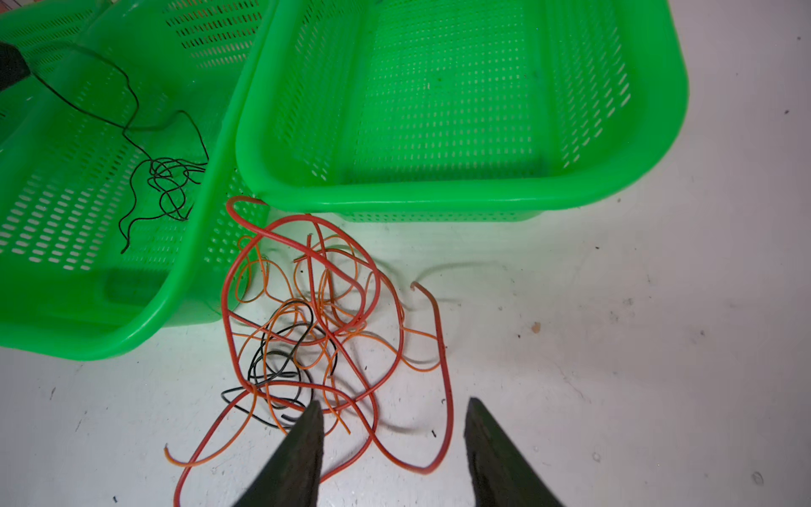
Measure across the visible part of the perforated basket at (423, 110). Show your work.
Real span ≈ 26.4 cm
Opposite edges: (244, 110), (685, 110)
Span in pixels = 685 - 244 = 441 px
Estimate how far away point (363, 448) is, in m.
0.20
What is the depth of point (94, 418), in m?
0.27
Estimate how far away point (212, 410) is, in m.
0.24
